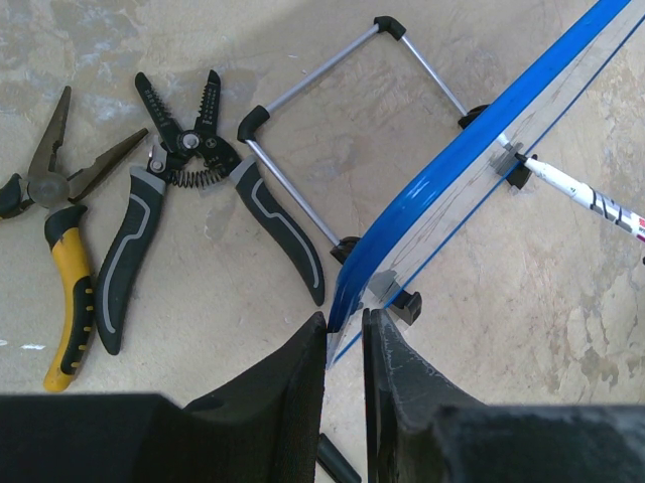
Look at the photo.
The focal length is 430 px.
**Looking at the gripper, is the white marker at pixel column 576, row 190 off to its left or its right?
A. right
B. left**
A

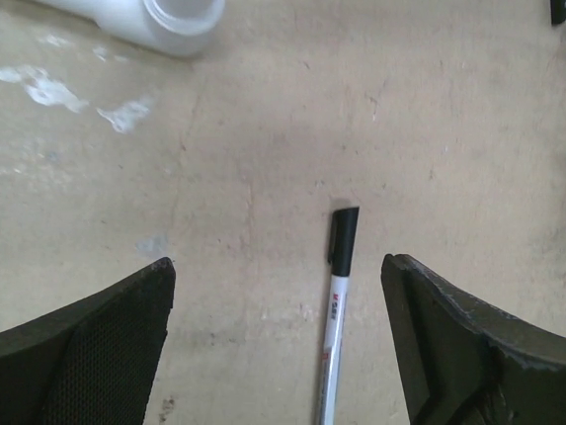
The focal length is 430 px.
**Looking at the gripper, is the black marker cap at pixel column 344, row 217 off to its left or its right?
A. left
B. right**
B

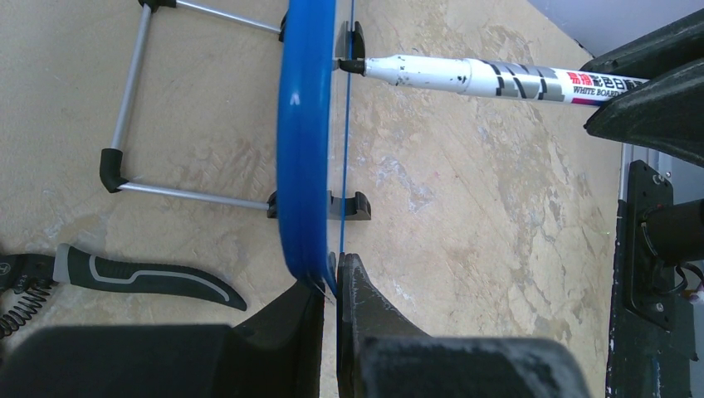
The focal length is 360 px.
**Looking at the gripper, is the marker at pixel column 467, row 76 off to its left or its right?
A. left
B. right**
B

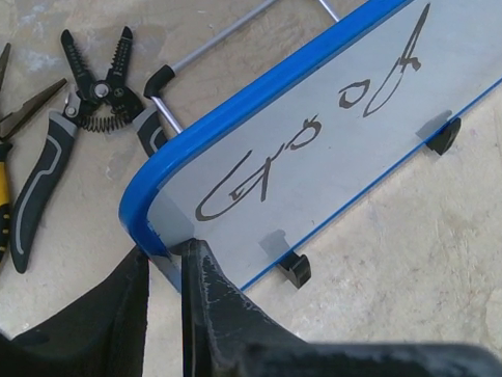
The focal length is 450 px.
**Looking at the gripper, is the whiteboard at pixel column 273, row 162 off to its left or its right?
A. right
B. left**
A

